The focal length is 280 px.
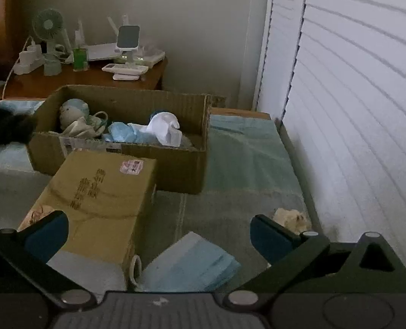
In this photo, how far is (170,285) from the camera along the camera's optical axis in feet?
0.670

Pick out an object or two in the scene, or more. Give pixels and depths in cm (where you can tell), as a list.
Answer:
- shuttered doors (379, 80): 21.4 cm
- open box (170, 166): 30.3 cm
- nightstand (94, 81)
- closed brown carton (98, 205): 22.1 cm

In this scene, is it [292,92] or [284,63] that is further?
[284,63]

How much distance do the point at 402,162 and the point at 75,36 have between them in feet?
2.760

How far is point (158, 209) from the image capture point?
0.305 metres

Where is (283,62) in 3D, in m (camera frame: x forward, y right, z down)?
(0.655, 0.205, -0.248)

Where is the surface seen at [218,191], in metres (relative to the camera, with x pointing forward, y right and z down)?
(0.334, 0.019, 0.032)

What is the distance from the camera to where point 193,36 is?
916 millimetres

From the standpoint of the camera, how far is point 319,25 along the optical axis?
0.351 meters

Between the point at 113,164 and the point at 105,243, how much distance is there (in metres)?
0.094

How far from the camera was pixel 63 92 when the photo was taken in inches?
15.10

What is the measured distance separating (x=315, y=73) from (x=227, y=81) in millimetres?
671

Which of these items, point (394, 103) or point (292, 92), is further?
point (292, 92)

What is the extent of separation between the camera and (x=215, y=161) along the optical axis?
381 mm

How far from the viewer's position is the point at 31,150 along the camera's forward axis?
302 millimetres

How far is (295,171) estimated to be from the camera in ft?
1.412

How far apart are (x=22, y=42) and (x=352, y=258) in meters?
1.091

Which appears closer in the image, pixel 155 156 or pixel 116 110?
pixel 155 156
